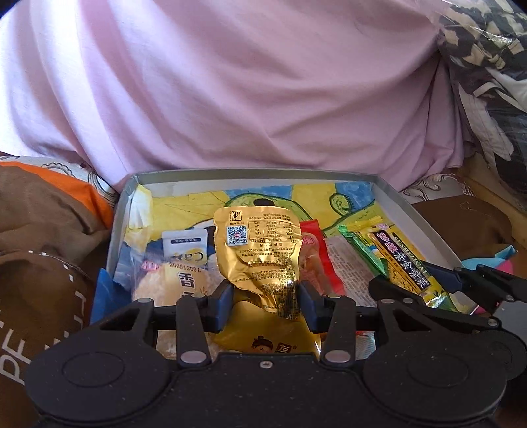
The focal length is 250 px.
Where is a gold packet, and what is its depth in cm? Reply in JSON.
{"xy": [257, 241], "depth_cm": 15.2}
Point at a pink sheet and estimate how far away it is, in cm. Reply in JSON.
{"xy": [127, 87], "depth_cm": 20.5}
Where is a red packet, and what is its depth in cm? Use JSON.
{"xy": [315, 265], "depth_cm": 20.5}
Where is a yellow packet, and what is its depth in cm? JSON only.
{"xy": [251, 329], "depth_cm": 12.8}
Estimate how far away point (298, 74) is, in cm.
25.5
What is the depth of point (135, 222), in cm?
21.9
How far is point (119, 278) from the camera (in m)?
0.157
